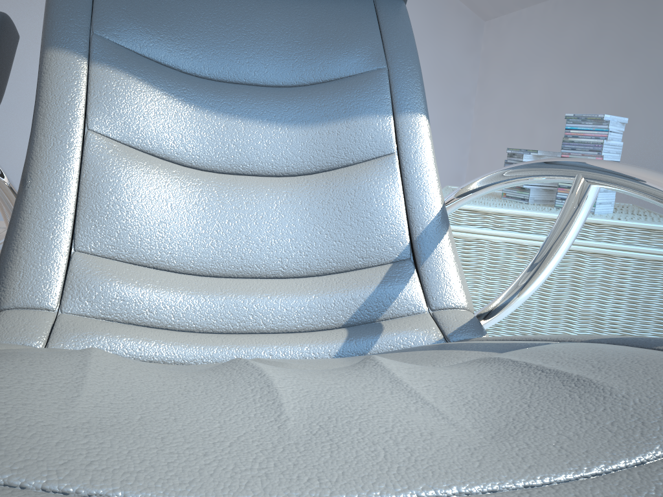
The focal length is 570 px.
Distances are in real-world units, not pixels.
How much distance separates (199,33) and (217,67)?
3.1 inches

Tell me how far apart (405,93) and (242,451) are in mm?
901

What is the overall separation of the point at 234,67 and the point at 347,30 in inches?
10.0

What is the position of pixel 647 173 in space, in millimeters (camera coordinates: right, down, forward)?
(339, -80, 616)

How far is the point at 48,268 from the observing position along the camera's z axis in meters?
0.77

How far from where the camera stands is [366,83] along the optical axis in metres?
1.08

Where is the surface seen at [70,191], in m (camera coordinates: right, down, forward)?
(-0.38, -0.08, 0.83)

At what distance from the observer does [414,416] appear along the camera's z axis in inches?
14.0

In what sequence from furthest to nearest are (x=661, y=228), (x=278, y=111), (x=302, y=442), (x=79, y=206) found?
(x=661, y=228) → (x=278, y=111) → (x=79, y=206) → (x=302, y=442)

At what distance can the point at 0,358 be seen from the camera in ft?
1.19

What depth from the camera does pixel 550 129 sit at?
3.12m

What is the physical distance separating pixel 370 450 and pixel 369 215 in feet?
2.23

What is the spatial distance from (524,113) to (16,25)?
2895 millimetres

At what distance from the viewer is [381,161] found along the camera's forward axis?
39.9 inches

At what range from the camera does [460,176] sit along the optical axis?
4.01 m

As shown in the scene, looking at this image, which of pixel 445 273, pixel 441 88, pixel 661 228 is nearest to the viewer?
pixel 445 273

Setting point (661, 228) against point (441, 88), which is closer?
point (661, 228)

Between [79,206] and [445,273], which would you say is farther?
[445,273]

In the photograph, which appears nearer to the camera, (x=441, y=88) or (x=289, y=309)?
(x=289, y=309)

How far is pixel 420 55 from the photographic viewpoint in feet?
12.3

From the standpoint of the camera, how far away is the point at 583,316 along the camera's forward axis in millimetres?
1649

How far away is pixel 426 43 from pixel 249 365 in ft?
12.0

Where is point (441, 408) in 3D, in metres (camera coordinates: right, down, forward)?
(0.07, 0.10, 0.37)
